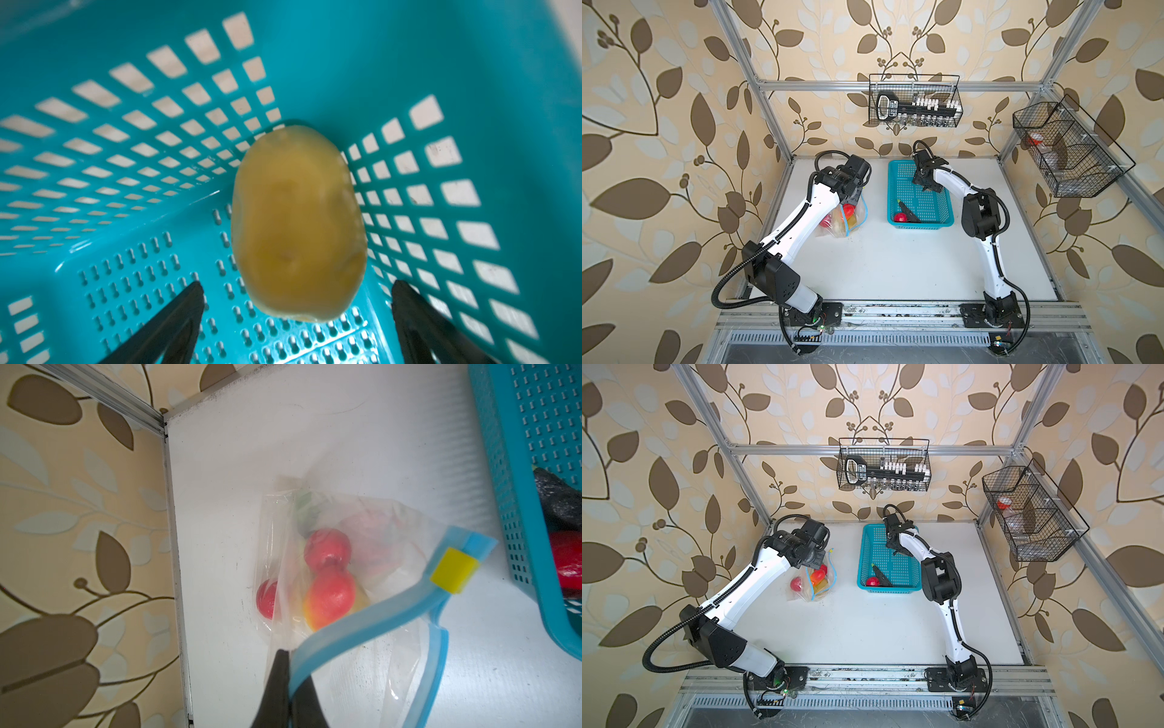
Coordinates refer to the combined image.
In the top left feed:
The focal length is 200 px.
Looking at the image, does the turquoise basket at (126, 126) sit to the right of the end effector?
Nope
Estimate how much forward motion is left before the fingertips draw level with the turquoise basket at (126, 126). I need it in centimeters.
0.8 centimeters
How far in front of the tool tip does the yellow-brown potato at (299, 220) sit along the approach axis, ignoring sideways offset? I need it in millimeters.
7 millimeters
